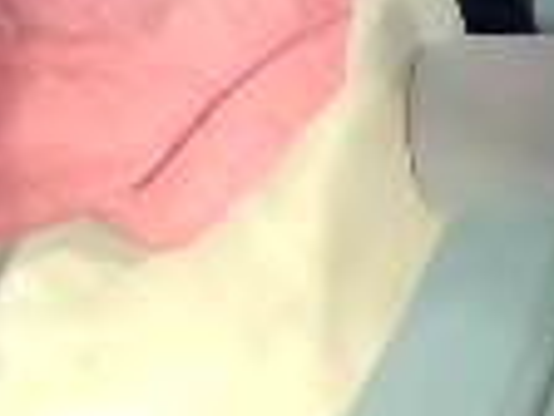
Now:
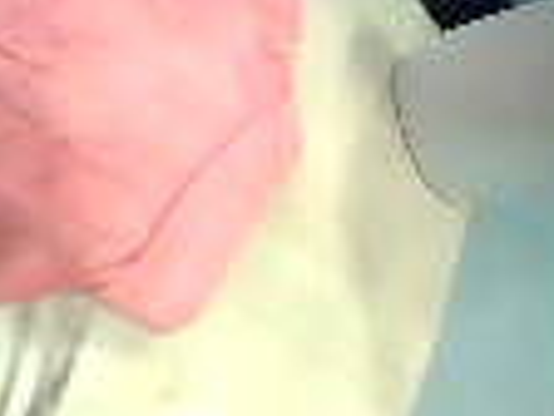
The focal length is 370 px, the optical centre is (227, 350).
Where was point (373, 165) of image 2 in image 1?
[369, 149]
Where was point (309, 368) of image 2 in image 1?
[259, 349]
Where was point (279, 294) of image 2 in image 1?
[244, 263]
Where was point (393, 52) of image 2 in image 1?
[417, 37]
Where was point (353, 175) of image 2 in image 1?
[348, 154]
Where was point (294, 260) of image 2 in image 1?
[268, 228]
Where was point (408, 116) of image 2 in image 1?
[416, 107]
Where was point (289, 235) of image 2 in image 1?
[268, 200]
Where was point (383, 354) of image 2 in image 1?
[335, 346]
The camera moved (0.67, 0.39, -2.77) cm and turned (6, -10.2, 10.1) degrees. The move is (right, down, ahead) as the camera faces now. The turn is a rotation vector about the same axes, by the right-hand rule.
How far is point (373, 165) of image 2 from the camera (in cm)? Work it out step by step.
In image 1: (369, 149)
Lens distortion: too large to triangulate
Depth ≈ 27.9 cm
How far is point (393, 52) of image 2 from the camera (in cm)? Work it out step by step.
In image 1: (417, 37)
Lens distortion: too large to triangulate
Depth ≈ 28.1 cm
